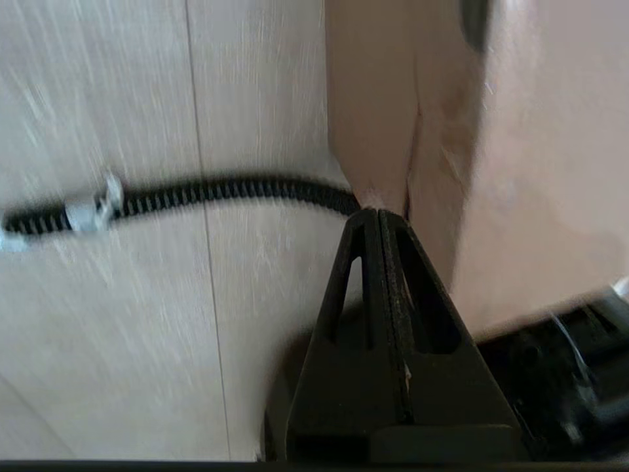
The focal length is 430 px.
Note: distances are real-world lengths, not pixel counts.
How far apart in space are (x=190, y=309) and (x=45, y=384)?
0.515 feet

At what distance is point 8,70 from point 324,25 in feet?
0.612

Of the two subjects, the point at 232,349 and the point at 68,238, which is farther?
the point at 232,349

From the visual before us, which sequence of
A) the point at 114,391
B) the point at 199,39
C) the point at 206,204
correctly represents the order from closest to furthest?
the point at 199,39 → the point at 206,204 → the point at 114,391

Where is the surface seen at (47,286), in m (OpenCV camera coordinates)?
(-0.214, 0.041, 0.355)

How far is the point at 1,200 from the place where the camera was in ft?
0.950

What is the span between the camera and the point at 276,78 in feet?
0.996

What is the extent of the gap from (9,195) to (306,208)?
8.71 inches

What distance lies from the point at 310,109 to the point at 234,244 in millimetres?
146

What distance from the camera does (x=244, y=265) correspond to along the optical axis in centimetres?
42.5

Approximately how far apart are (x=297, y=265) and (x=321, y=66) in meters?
0.204

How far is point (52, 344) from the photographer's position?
0.401 metres

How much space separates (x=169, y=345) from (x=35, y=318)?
0.128 meters

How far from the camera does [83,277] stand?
1.189 ft

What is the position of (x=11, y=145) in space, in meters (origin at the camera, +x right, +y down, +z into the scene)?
(-0.183, -0.055, 0.270)

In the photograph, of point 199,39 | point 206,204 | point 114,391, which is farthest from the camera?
point 114,391

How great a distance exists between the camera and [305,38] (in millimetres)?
291

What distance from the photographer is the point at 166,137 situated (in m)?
0.304

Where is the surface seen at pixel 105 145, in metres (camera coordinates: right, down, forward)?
(-0.139, -0.060, 0.292)

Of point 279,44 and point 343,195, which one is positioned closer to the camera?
point 279,44

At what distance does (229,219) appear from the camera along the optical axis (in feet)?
1.247

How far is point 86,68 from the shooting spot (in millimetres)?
256
